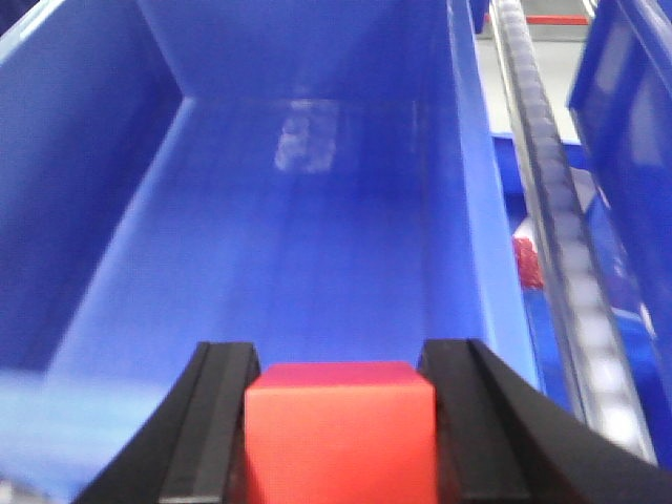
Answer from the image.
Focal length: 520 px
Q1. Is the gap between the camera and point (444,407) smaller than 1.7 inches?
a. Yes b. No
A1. b. No

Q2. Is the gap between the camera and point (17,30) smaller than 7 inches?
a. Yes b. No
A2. b. No

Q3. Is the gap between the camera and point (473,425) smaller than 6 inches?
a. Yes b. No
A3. a. Yes

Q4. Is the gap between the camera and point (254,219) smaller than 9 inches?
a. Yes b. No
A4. b. No

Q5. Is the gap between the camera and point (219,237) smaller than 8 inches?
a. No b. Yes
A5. a. No

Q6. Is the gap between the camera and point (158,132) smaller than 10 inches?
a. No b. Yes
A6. a. No

